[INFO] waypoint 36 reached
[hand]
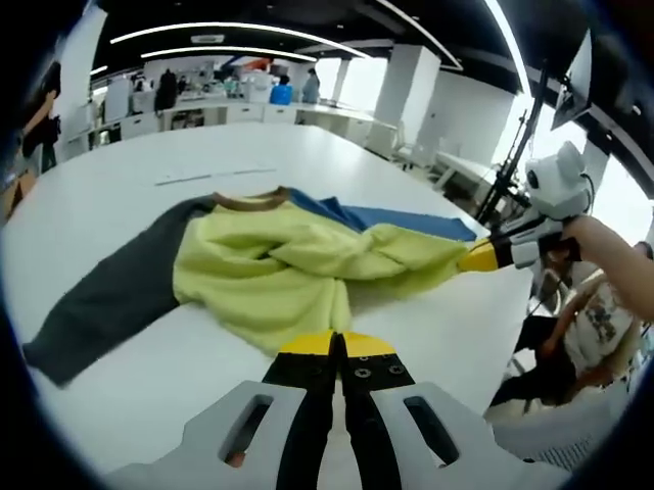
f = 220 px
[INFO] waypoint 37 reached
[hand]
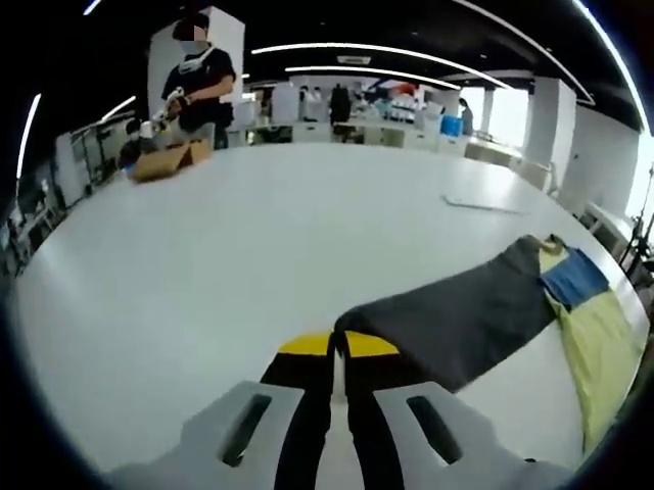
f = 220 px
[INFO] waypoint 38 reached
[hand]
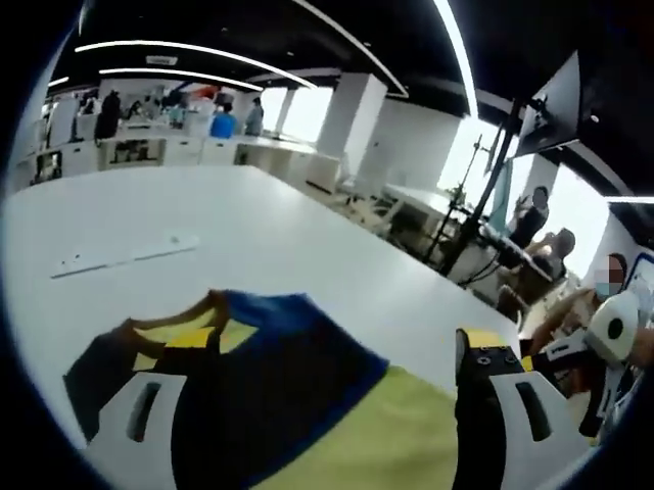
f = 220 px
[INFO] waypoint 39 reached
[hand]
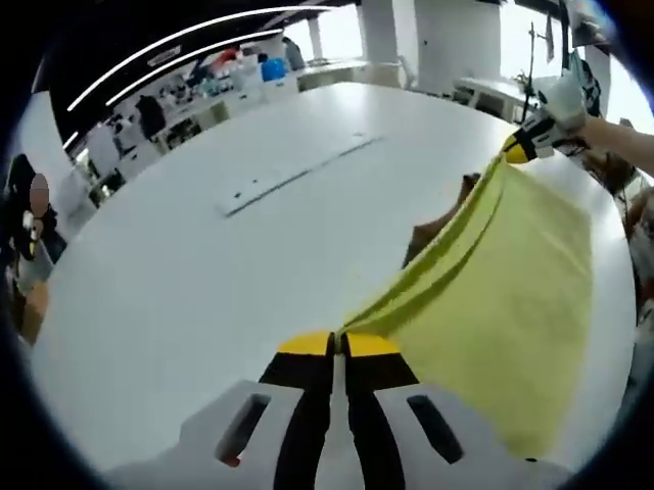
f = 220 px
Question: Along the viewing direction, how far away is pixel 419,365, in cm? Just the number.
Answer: 11.6

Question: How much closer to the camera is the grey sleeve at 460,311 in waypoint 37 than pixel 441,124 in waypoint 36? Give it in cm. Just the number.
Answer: 377.8

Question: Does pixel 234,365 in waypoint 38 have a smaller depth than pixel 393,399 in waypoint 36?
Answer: no

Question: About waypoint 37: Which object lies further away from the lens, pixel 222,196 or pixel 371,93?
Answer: pixel 371,93

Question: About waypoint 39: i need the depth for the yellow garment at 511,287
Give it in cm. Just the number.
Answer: 13.6

